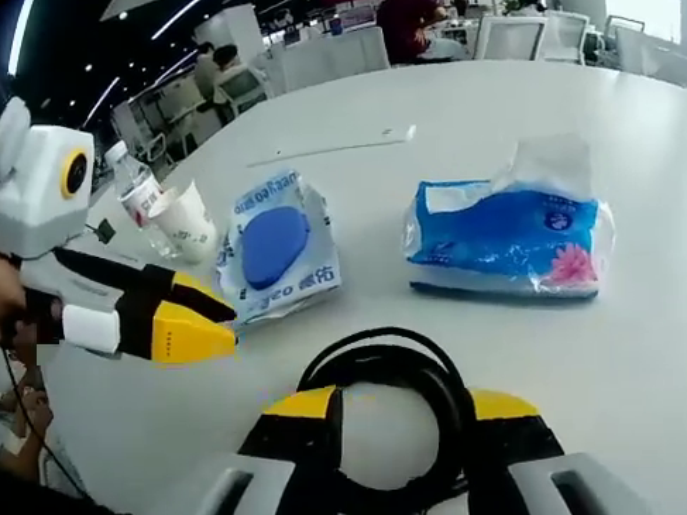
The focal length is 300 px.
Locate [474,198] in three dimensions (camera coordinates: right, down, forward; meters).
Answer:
(0.084, -0.039, 0.177)

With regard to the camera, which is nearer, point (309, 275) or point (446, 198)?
point (446, 198)

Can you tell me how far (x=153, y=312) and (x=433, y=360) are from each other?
0.161m

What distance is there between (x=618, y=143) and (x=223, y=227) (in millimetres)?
561

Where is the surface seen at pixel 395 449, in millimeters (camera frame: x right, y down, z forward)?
(25, 109, 142)

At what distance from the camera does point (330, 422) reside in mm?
88

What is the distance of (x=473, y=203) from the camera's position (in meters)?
0.176

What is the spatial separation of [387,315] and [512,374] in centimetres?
9.5

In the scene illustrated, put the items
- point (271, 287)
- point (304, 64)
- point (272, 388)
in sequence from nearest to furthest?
point (272, 388)
point (271, 287)
point (304, 64)

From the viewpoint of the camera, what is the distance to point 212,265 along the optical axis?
1.078ft

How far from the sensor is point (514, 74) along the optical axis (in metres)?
0.553

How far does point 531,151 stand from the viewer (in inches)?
5.94

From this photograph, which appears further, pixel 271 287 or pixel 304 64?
pixel 304 64

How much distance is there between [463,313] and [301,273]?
13.1 centimetres

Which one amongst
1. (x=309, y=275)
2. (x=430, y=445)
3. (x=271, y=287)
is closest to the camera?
(x=430, y=445)

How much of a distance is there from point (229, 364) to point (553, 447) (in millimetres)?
229

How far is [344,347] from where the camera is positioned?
199 millimetres

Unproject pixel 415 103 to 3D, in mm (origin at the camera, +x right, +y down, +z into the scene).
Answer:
(129, -299, 509)

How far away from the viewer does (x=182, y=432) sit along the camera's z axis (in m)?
0.188

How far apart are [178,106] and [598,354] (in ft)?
17.794

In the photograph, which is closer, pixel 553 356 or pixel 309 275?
pixel 553 356

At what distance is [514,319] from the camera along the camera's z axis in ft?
0.551

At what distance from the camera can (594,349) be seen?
130 millimetres
